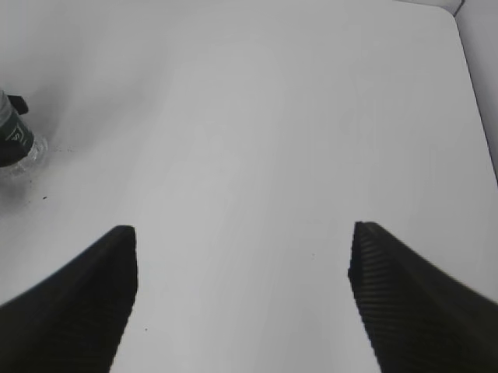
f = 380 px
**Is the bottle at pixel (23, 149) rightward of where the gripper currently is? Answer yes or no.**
No.

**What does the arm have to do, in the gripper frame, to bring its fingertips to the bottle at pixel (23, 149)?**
21.9 centimetres to the left; 6.6 centimetres down; 26.8 centimetres forward.

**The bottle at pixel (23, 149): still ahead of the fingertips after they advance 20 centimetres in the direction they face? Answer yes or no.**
Yes.

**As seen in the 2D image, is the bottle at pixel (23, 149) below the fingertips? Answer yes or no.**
No.

